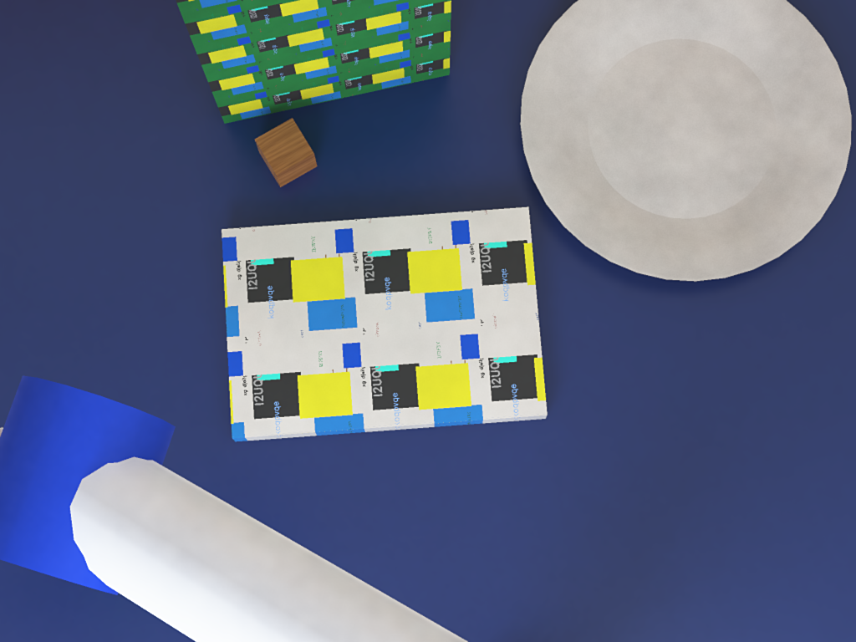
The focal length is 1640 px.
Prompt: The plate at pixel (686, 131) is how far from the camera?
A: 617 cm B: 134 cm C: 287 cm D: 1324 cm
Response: B

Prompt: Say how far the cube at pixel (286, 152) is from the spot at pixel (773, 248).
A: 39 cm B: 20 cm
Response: A

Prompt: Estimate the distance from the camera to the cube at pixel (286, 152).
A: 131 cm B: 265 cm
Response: A

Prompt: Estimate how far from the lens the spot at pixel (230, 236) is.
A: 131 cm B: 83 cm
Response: A

